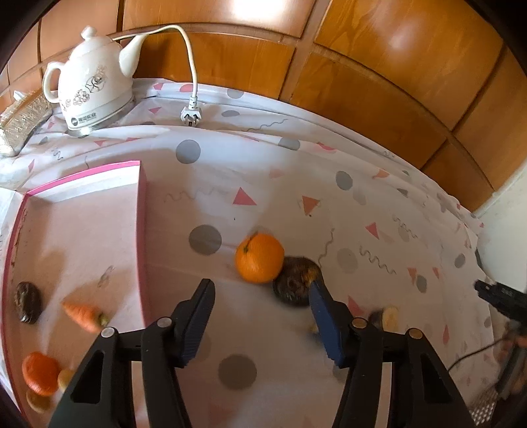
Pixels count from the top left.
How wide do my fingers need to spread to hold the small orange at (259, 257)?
approx. 0.039m

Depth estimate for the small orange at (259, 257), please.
approx. 0.153m

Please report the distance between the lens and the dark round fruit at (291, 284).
approx. 0.161m

